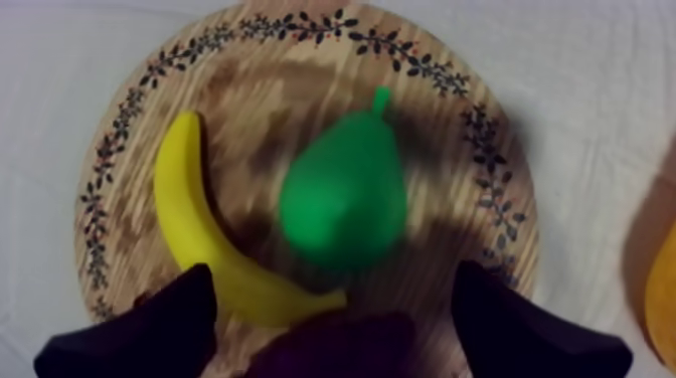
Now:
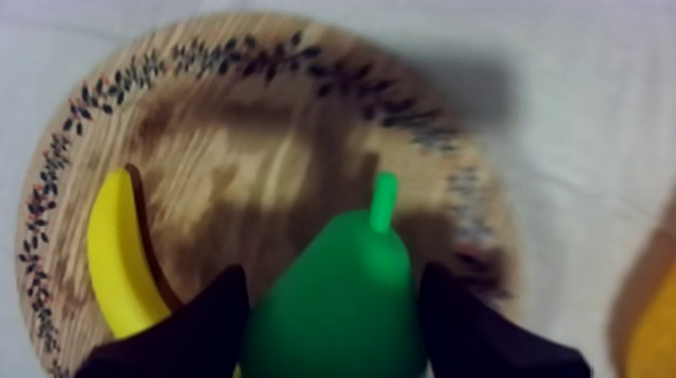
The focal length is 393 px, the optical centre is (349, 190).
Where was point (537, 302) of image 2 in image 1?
[550, 234]
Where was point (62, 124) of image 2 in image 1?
[139, 80]
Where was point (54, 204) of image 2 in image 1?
[123, 147]
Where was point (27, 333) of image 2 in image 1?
[77, 271]
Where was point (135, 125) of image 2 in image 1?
[205, 79]
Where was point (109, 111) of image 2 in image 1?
[182, 68]
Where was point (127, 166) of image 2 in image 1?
[195, 112]
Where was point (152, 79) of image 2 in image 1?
[222, 44]
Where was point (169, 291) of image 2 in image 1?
[222, 221]
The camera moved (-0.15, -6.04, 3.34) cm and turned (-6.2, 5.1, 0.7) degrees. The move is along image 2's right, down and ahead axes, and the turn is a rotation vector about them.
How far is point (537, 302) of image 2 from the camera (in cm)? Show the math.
In image 1: (550, 234)
Lens distortion: too large to triangulate
Depth ≈ 19.2 cm
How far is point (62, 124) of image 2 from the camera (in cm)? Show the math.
In image 1: (139, 80)
Lens distortion: too large to triangulate
Depth ≈ 18.1 cm
